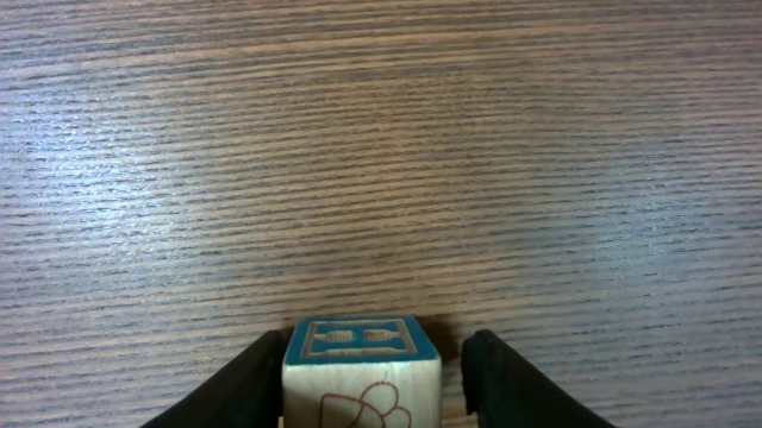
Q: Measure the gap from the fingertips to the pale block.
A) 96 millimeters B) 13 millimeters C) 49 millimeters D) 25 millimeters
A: D
